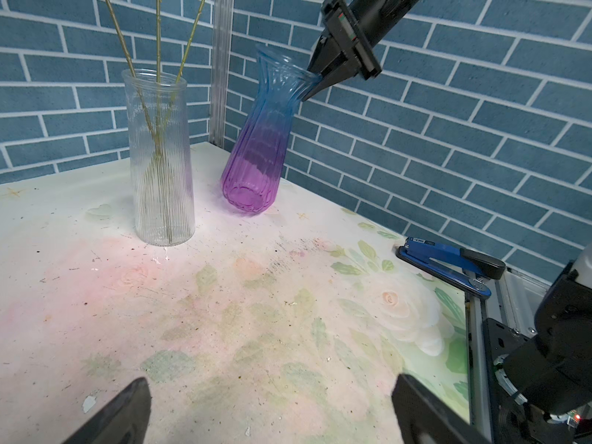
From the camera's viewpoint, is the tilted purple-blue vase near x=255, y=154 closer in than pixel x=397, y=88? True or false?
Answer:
true
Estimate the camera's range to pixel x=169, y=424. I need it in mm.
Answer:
about 192 millimetres
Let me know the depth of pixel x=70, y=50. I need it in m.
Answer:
about 0.409 metres
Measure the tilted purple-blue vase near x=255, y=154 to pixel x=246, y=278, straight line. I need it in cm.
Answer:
about 18.6 centimetres
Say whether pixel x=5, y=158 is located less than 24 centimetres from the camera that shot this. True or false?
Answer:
false
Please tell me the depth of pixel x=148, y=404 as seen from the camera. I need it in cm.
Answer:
about 8.2 centimetres
